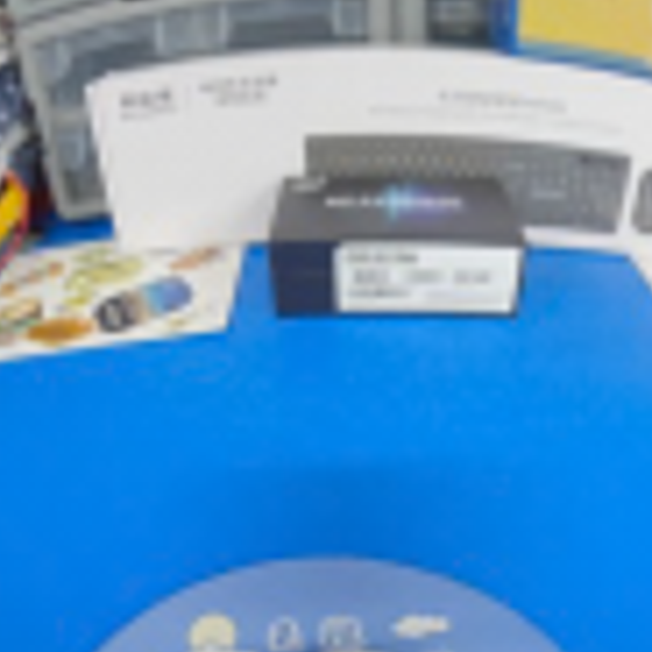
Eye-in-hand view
### Give me the range from the camera to point (x=357, y=88).
a: 12.4cm
b: 37.5cm
c: 21.6cm
b

### Check the photo: how much farther is point (x=31, y=124) than point (x=3, y=478)?
a: 18.5cm
b: 30.7cm
a

### Which of point (x=81, y=357) or point (x=124, y=464) is the shorter distance from the camera?
a: point (x=81, y=357)
b: point (x=124, y=464)
b

### Which is more close to camera, point (x=598, y=499) or point (x=116, y=244)?
a: point (x=116, y=244)
b: point (x=598, y=499)
b

### Point (x=116, y=244) is how far from point (x=31, y=124)?
a: 15.2cm
b: 24.2cm
a

